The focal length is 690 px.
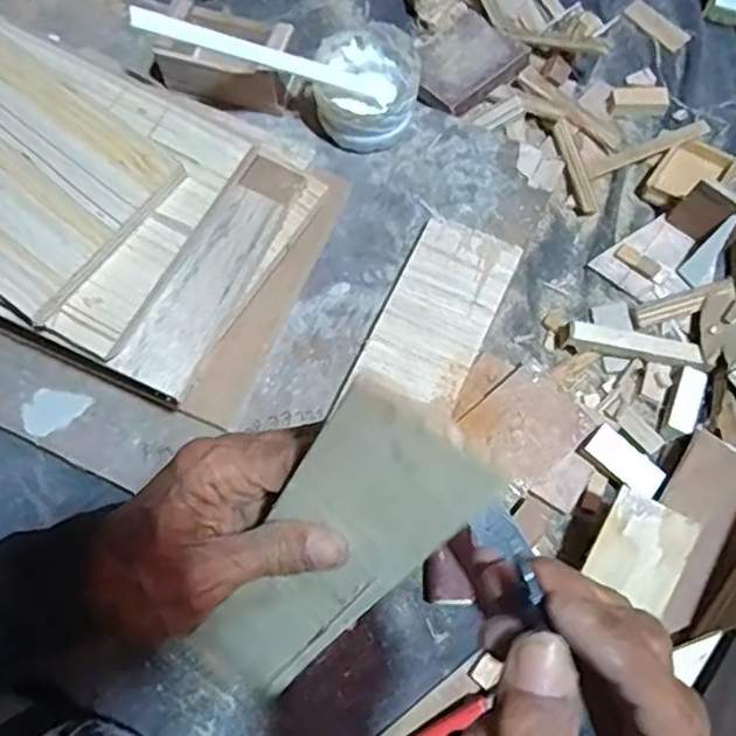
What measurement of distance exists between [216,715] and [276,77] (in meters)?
0.515

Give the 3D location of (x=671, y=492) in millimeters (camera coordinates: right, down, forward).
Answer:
(223, 92, 509)

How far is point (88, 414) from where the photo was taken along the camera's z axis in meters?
0.537

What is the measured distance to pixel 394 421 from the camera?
0.727 feet

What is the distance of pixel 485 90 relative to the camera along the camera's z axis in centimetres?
64.8

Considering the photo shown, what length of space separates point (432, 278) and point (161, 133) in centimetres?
23.0

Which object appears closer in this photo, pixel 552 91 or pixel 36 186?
pixel 36 186

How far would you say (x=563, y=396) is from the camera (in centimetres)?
55.0

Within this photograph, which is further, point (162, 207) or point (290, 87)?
point (290, 87)

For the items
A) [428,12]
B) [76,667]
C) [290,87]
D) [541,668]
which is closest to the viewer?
[541,668]

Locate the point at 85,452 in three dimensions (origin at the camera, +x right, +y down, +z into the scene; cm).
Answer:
(-21.5, 6.5, 52.7)

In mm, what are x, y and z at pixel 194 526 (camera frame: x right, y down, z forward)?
(-68, 62, 270)

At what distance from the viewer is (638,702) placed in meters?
0.183

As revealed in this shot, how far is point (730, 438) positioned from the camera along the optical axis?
0.550 m

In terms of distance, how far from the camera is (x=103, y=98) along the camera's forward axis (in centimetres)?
50.9

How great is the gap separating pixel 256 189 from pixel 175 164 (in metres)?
0.064

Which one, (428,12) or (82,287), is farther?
(428,12)

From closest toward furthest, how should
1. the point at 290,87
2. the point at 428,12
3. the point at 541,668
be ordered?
the point at 541,668 → the point at 290,87 → the point at 428,12

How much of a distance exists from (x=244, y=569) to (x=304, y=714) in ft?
0.956

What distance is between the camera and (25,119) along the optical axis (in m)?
0.487

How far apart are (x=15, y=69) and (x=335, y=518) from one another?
0.438 meters

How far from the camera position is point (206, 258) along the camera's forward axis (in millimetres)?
492

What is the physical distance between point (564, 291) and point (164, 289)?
1.108 feet
